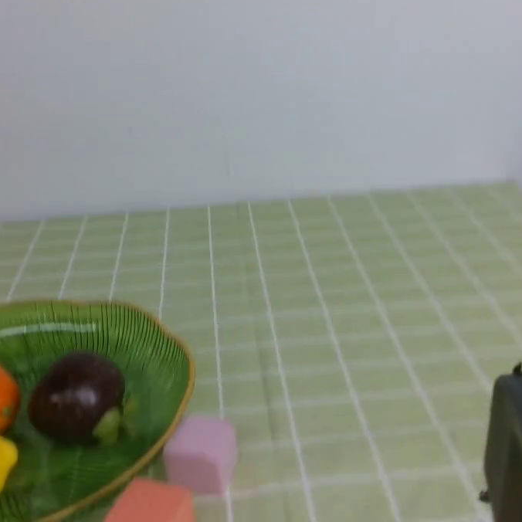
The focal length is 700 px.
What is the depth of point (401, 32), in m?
0.80
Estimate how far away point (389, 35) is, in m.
0.80
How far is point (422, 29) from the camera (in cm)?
80.0
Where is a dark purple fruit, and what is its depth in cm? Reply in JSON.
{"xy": [76, 399], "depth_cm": 44.8}
